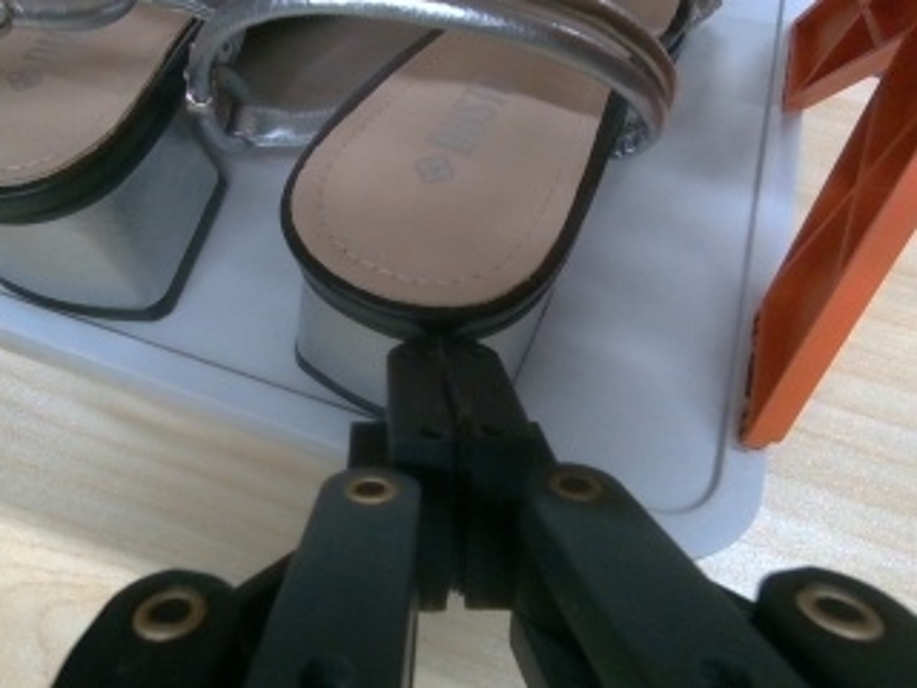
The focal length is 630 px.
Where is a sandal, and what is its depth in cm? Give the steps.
Pixel: (445, 179)
Endpoints: (335, 119), (576, 226)
Size in pixels = √((576 − 335)² + (226 − 119)²) = 264 px
Physical size ≈ 4.9 cm
Depth = focal length × physical size / size in pixels = 630 × 4.9 / 264 = 11.7 cm
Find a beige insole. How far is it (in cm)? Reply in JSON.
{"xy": [15, 101], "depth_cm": 12.8}
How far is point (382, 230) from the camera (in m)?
0.104
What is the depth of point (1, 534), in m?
0.150
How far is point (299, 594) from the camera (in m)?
0.054
